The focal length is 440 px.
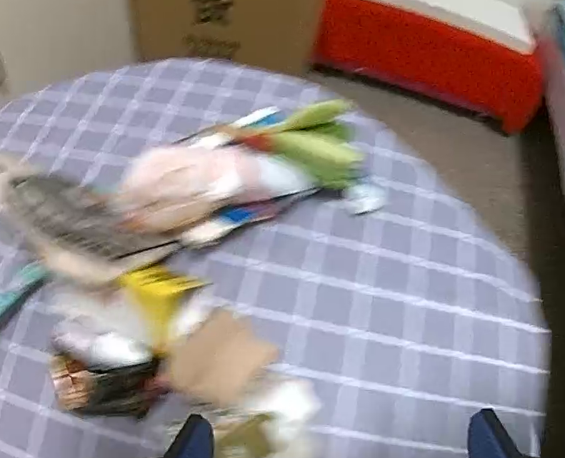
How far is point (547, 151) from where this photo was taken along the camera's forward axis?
1445mm

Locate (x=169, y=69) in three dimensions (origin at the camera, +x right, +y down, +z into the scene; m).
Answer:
(-0.115, -0.162, 0.411)

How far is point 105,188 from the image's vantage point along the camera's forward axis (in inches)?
12.96

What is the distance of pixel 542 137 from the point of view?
1.49m

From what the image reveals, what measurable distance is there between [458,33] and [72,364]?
1.34 meters

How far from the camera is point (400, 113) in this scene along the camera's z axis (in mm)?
1444

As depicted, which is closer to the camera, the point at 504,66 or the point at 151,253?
the point at 151,253

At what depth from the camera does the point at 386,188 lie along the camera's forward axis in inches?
13.72

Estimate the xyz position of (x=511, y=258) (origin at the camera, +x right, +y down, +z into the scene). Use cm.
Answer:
(19.0, 2.0, 33.1)

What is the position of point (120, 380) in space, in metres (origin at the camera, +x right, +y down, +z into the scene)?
(-0.098, 0.085, 0.236)

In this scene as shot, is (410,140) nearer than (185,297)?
No

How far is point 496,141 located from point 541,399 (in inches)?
54.58

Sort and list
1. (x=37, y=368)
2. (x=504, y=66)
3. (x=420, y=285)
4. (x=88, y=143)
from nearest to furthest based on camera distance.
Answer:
(x=37, y=368), (x=420, y=285), (x=88, y=143), (x=504, y=66)

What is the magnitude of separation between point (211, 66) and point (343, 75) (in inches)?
47.39

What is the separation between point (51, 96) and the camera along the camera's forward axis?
0.39m

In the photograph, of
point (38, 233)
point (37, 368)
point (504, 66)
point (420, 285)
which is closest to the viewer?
point (38, 233)

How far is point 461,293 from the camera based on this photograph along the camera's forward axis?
30.2 centimetres

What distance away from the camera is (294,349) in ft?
0.89

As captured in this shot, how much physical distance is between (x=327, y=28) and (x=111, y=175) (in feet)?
3.80

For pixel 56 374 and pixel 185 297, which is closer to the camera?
pixel 56 374

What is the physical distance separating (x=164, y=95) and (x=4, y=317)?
9.28 inches

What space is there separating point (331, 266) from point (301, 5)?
834 mm

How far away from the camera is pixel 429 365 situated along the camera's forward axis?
271 mm
